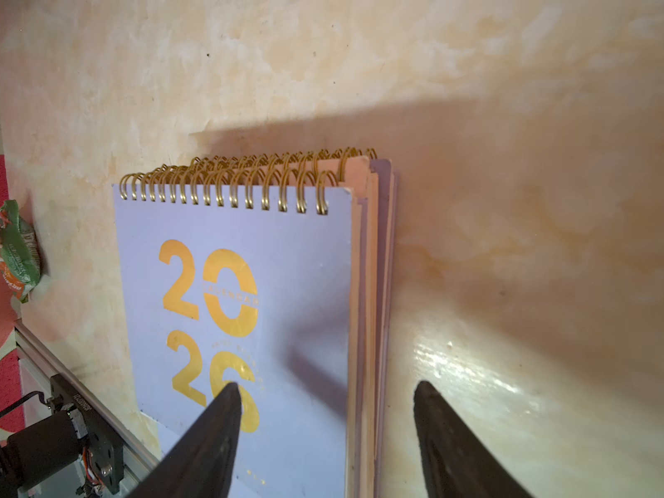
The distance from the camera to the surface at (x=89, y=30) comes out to 25.3 cm.
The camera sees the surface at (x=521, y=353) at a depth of 11.6 cm.
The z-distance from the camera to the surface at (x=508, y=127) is 10.9 cm.
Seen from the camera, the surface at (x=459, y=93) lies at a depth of 11.5 cm.
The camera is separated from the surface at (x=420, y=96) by 12.2 cm.
